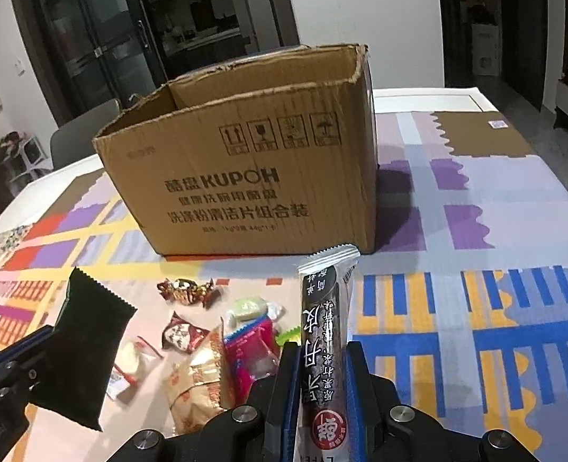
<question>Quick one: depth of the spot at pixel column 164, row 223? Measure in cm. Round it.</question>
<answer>The depth is 30 centimetres.</answer>
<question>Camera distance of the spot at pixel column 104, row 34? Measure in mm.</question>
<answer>It's about 1345 millimetres away.</answer>
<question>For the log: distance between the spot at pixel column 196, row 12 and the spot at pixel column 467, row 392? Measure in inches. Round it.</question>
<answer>Looks like 162 inches.</answer>
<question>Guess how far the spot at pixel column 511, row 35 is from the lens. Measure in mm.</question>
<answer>I'd say 2122 millimetres.</answer>
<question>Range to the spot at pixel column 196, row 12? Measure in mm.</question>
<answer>About 3081 millimetres.</answer>
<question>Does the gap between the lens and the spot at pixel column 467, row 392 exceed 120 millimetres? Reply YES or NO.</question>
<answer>YES</answer>
